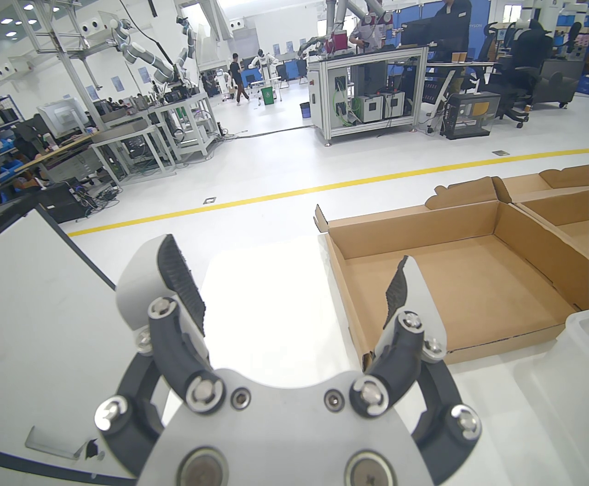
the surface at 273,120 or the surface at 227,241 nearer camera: surface at 227,241
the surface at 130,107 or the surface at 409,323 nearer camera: surface at 409,323
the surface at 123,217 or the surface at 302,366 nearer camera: surface at 302,366
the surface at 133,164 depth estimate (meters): 3.61
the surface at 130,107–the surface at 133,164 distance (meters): 0.87
